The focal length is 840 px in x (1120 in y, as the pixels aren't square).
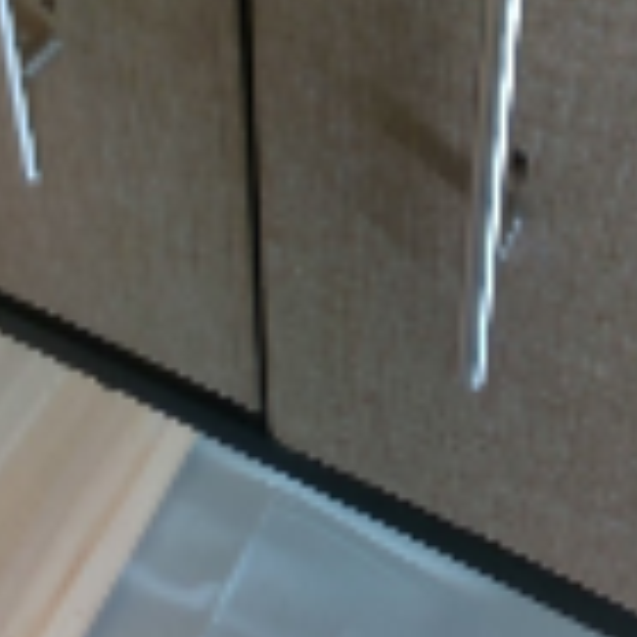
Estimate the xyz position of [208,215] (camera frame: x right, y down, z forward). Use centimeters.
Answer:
(-5.0, -3.5, 38.2)

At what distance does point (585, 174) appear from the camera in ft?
0.94

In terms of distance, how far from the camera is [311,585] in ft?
2.65

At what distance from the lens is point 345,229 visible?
1.127ft

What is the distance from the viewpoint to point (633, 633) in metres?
0.35

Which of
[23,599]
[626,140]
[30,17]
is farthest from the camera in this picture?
[23,599]

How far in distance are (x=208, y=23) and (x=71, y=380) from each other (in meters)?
0.36

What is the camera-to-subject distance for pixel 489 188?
10.71 inches

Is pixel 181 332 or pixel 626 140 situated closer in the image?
pixel 626 140

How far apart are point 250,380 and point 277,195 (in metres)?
0.08

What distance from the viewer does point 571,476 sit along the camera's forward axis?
33.7 centimetres

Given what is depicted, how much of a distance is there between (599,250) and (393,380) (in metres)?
0.10

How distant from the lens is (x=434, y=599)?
81.3cm

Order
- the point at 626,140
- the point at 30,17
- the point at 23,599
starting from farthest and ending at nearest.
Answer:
the point at 23,599 → the point at 30,17 → the point at 626,140

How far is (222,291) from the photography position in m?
0.40

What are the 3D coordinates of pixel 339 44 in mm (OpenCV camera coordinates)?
(7, -75, 314)

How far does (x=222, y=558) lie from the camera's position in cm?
81.0

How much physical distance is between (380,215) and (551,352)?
75mm

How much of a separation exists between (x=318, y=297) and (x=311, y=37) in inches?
3.34

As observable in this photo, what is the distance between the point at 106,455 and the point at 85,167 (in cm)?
34.4

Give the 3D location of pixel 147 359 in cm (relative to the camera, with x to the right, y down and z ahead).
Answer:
(-9.0, 1.6, 44.1)

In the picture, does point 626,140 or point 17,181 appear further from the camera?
point 17,181

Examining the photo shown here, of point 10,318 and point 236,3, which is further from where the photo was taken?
point 10,318
